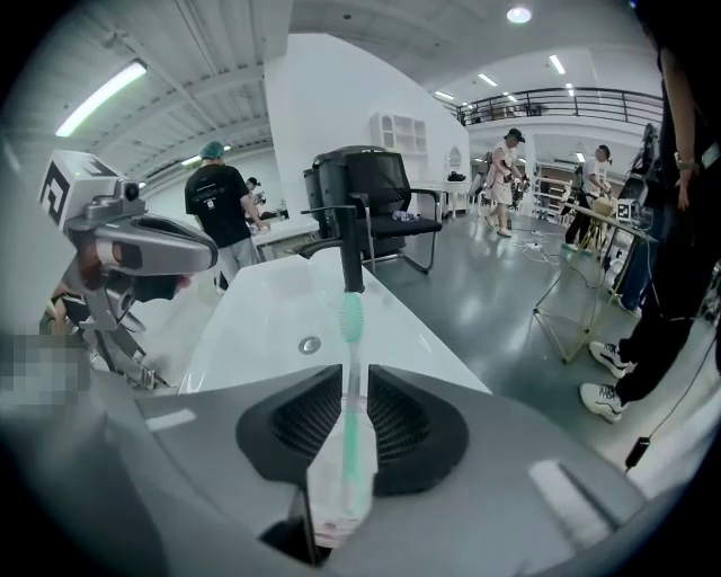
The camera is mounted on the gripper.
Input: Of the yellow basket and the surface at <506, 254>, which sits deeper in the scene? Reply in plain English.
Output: I don't see any yellow basket in this image.
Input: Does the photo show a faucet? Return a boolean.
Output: True
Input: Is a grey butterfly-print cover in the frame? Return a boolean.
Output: False
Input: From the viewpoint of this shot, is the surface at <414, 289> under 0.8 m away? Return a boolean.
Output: False
